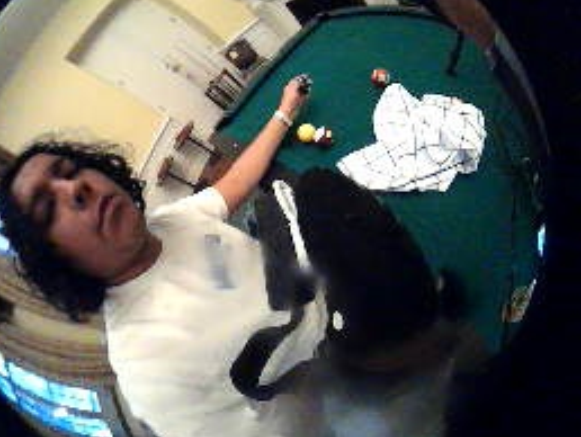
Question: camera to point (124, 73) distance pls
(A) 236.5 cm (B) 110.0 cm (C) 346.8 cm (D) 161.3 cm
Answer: B

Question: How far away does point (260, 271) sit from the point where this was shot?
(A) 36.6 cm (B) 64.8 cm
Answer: A

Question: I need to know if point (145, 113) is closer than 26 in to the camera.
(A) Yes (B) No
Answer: B

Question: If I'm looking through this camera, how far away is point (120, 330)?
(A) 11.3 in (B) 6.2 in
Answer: B

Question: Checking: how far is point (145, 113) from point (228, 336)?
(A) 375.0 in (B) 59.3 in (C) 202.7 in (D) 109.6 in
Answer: D

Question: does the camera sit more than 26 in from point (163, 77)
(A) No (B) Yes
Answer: B

